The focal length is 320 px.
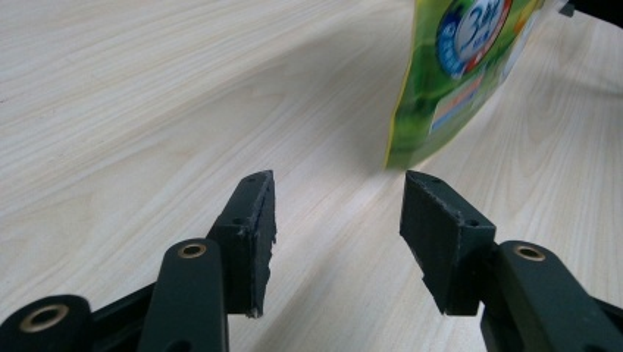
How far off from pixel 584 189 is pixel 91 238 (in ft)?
0.97

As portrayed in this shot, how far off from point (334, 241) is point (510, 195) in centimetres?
12.4

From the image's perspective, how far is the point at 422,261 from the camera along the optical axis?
0.297ft

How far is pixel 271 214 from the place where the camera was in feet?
0.32

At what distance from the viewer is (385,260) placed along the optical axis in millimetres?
160

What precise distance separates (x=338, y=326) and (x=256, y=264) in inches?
3.13

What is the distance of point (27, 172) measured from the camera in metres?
0.16

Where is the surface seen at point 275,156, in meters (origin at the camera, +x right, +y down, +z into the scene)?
(-0.021, -0.012, 0.191)

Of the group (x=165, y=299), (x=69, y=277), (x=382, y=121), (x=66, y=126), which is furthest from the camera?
(x=382, y=121)

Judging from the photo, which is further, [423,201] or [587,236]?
[587,236]

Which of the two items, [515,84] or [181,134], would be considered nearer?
[181,134]

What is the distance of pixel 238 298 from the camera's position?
0.07 m

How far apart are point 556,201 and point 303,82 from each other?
7.48 inches

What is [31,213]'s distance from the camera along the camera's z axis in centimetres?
14.6

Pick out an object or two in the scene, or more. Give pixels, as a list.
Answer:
- pouch (457,81)

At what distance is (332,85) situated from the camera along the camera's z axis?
0.799 ft

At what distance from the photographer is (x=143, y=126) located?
189mm

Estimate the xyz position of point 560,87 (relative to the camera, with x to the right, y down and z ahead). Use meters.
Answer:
(0.241, -0.085, 0.303)
